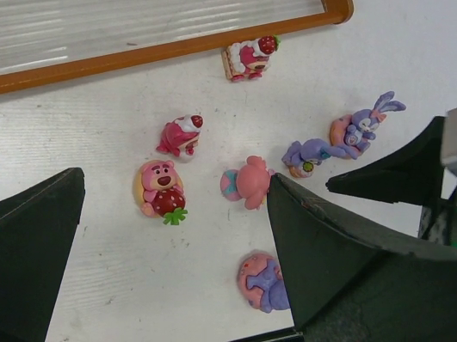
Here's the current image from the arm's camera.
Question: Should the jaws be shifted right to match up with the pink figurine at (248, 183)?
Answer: Yes.

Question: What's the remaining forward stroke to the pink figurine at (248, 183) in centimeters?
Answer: About 11.4 centimeters.

